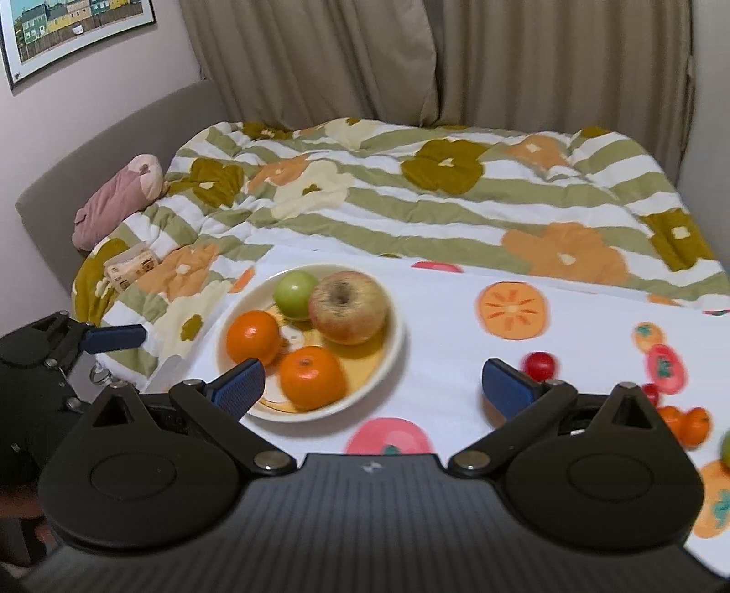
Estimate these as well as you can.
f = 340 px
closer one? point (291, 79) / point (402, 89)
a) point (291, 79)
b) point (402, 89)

b

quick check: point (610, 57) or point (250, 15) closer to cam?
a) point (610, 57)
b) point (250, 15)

a

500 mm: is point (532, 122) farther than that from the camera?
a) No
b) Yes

b

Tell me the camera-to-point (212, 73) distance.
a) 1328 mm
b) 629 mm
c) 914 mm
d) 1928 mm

a

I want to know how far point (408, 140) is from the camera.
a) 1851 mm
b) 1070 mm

b

